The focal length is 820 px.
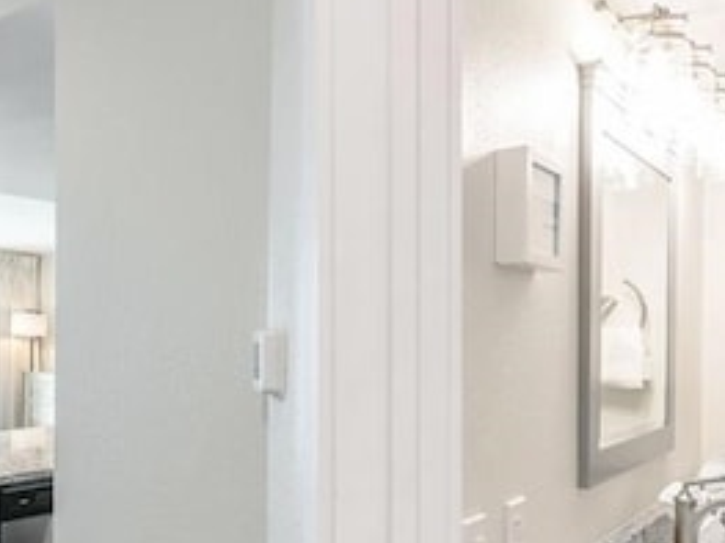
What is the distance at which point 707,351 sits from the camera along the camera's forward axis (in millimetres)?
2720

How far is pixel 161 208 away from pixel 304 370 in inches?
31.1

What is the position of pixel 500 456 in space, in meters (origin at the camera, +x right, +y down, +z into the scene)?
(0.20, 0.29, 1.30)

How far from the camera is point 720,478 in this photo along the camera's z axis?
2.26m

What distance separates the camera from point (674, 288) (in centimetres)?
232

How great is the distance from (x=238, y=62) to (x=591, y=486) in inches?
40.5

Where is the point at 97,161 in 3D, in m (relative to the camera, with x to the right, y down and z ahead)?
(-0.50, -0.21, 1.52)

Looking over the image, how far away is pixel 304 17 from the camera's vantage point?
75 centimetres

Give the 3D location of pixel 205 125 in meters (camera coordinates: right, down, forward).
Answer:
(-0.27, -0.24, 1.38)

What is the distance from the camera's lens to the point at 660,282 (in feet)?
7.23

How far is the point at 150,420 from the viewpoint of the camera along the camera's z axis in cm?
140

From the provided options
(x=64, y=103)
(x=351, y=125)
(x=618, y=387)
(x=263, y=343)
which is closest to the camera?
(x=351, y=125)

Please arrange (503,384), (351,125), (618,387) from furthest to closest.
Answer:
(618,387) > (503,384) > (351,125)

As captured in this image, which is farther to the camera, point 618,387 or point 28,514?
point 28,514

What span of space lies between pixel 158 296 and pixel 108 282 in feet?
0.45

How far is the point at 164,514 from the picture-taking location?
1354 mm

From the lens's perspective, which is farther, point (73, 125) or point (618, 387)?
point (618, 387)

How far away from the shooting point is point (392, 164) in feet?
2.45

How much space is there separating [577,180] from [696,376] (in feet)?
4.02

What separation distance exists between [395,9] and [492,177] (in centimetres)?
61

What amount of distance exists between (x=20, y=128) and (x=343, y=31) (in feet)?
8.25

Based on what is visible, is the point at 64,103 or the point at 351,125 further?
the point at 64,103

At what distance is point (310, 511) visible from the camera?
0.69 metres
